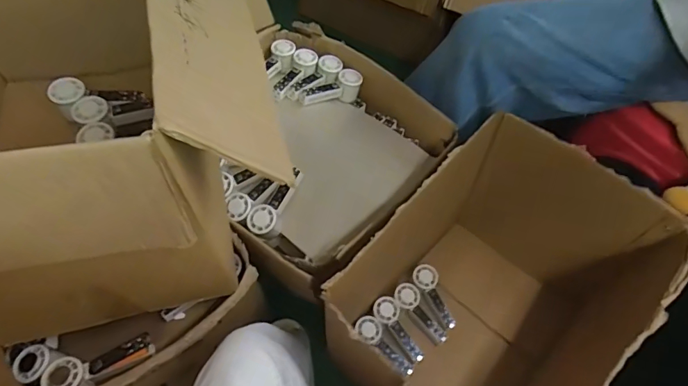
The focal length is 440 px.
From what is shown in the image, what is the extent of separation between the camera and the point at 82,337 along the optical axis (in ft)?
2.415

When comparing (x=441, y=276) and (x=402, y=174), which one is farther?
(x=441, y=276)

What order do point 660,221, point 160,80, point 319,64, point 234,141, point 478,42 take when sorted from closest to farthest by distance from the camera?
point 160,80
point 234,141
point 660,221
point 478,42
point 319,64

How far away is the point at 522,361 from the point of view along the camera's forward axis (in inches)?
38.77

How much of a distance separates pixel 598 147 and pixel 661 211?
19.3 cm

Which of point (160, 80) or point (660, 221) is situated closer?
point (160, 80)

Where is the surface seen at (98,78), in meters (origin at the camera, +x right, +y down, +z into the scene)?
(-0.561, -0.263, 1.007)

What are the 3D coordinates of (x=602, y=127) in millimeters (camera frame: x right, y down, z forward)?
(499, -127, 849)

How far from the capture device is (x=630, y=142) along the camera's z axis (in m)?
0.811

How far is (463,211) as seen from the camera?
1.124 m

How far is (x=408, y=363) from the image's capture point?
0.949 meters

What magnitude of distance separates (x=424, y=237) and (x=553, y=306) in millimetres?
313

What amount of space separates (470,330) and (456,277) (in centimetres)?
12.6

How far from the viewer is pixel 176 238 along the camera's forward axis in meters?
0.461

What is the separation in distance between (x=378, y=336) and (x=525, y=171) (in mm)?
460

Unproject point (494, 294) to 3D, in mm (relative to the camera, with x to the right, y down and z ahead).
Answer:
(350, 235, 1025)

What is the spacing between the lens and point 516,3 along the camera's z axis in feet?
2.826

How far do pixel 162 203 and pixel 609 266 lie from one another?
2.657ft

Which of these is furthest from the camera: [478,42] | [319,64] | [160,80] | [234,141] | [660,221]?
[319,64]

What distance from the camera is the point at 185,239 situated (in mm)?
463

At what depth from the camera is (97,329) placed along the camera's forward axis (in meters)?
0.726

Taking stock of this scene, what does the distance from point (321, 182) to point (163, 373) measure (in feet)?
1.624

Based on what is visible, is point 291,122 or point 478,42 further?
point 291,122
